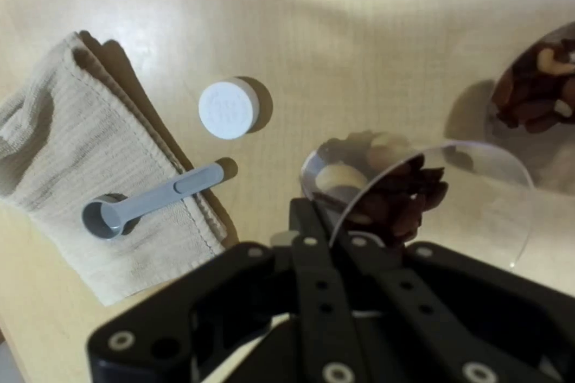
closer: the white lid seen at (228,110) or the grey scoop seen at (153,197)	the white lid
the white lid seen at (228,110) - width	5 cm
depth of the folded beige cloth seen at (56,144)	36 cm
